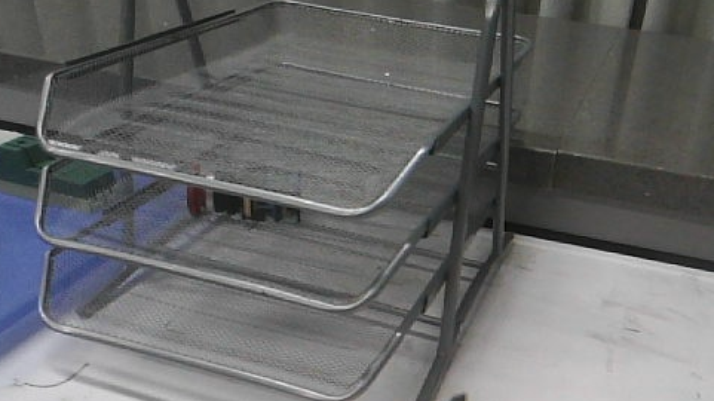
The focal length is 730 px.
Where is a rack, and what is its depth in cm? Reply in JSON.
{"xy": [294, 198], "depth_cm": 42.6}
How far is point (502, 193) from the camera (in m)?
0.637
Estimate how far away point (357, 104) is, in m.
0.581
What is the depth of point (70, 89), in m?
0.498
